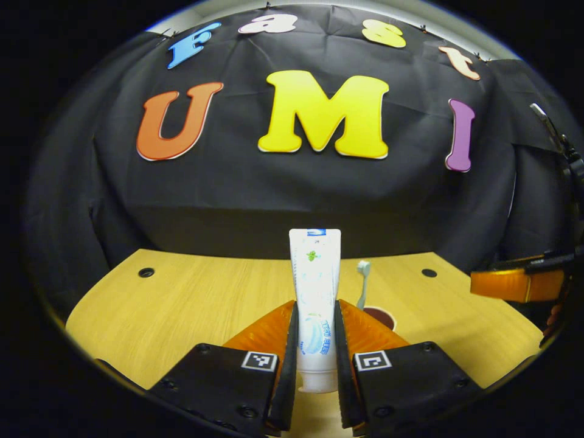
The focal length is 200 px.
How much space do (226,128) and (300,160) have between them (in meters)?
0.218

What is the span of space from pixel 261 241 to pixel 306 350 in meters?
0.423

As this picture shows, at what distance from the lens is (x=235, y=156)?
453 millimetres

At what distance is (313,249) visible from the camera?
0.141 meters

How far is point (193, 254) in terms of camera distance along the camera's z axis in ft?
1.706

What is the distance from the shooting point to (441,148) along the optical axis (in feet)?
1.368

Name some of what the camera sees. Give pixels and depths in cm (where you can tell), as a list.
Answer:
- dark red cup (381, 316)
- wooden desktop (187, 304): 31.2 cm
- white toothpaste tube (315, 274): 13.4 cm
- toothbrush (363, 281)

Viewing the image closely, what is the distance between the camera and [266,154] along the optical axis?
456mm

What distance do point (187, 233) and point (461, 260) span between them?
3.247 ft

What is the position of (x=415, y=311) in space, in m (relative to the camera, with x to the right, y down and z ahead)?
(0.244, 0.217, 0.295)

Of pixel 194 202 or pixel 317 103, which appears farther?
pixel 194 202

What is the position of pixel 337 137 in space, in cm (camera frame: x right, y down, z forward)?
(10.7, -23.3, 44.1)

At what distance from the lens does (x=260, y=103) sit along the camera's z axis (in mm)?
418

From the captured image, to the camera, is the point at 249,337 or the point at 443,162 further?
the point at 443,162

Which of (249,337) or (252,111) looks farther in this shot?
(252,111)

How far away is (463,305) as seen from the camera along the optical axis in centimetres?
27.1

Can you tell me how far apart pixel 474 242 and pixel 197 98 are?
1128mm

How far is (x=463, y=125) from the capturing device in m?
0.374
